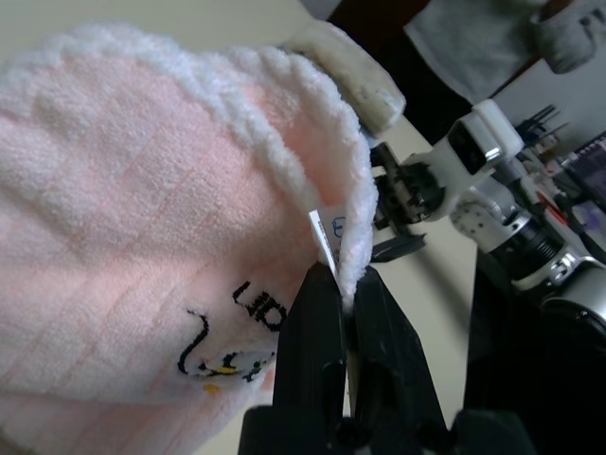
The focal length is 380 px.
### Looking at this photo, what's the depth of the point at (x=71, y=240)? Answer in a sentence.
The point at (x=71, y=240) appears at a camera distance of 0.156 metres.

### Measure how much further back the point at (x=541, y=118) is relative to the point at (x=87, y=300). Answer in a sentence.
The depth of the point at (x=541, y=118) exceeds that of the point at (x=87, y=300) by 1.831 metres.

### How much is the distance from the point at (x=541, y=118) to the point at (x=92, y=333)? Answer in a sentence.
The actual distance between the point at (x=541, y=118) and the point at (x=92, y=333) is close to 2.370 metres.

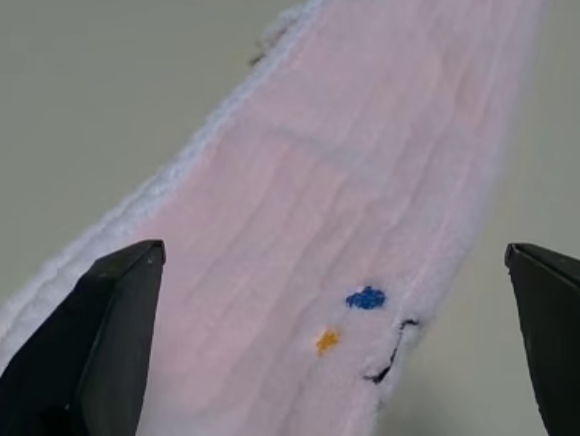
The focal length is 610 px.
### Looking at this photo, what's the depth of the point at (x=354, y=164)? Answer in a sentence.
The point at (x=354, y=164) appears at a camera distance of 0.229 metres.

### Measure how much further back the point at (x=288, y=285) is relative to the point at (x=42, y=404). Answer in a sentence.
The depth of the point at (x=288, y=285) exceeds that of the point at (x=42, y=404) by 0.117 metres.

### How much is the distance from the point at (x=354, y=164) to the point at (x=14, y=429)? Answer in a sentence.
The actual distance between the point at (x=354, y=164) and the point at (x=14, y=429) is close to 0.175 metres.

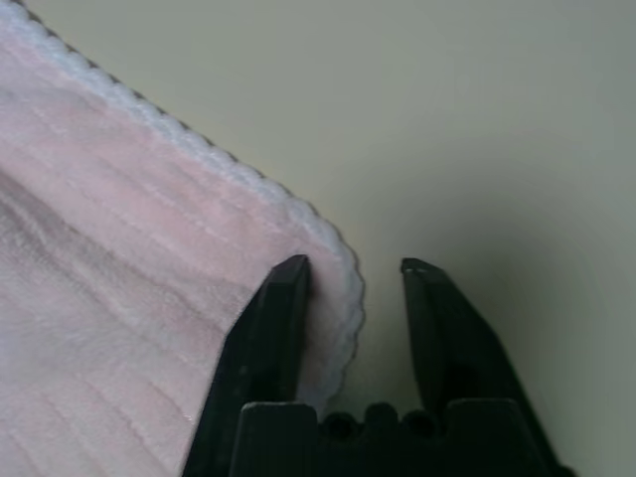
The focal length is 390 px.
### Looking at this photo, what's the depth of the point at (x=588, y=29)? Answer in a sentence.
The point at (x=588, y=29) appears at a camera distance of 0.132 metres.

### How much is the distance from the point at (x=264, y=318) to the point at (x=588, y=29)? Answer in a sentence.
The actual distance between the point at (x=264, y=318) and the point at (x=588, y=29) is close to 0.144 metres.

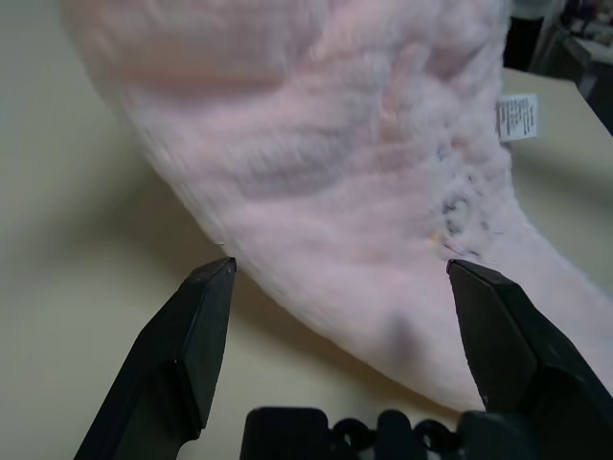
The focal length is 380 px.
### Looking at this photo, what's the depth of the point at (x=521, y=342)? Answer in a sentence.
The point at (x=521, y=342) appears at a camera distance of 0.083 metres.

### How much is the distance from the point at (x=18, y=88) to the point at (x=521, y=342)? Answer in a sentence.
The actual distance between the point at (x=18, y=88) and the point at (x=521, y=342) is close to 0.423 metres.

